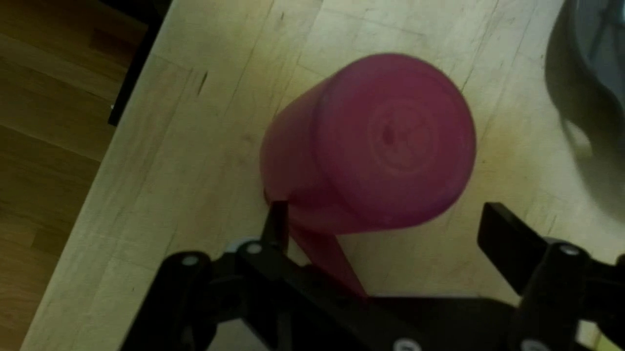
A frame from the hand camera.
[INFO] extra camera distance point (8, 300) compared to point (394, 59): 85.9 cm
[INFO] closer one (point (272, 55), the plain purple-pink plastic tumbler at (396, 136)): The plain purple-pink plastic tumbler at (396, 136)
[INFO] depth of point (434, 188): 11.8 cm
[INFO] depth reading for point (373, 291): 20.2 cm
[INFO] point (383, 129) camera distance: 11.4 cm
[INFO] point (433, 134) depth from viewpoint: 11.8 cm
